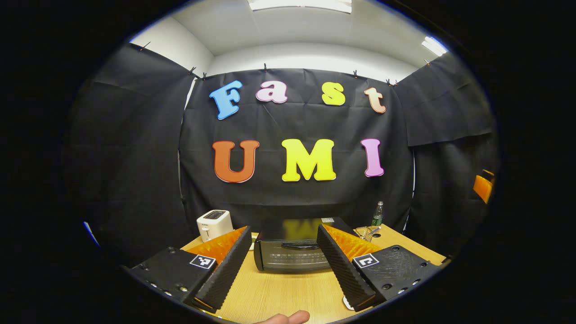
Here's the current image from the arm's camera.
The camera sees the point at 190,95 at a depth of 81 centimetres.
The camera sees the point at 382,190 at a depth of 81 centimetres.
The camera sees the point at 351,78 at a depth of 97 centimetres.
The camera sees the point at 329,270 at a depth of 35 centimetres.
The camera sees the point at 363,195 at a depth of 83 centimetres.
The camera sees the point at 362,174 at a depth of 85 centimetres.
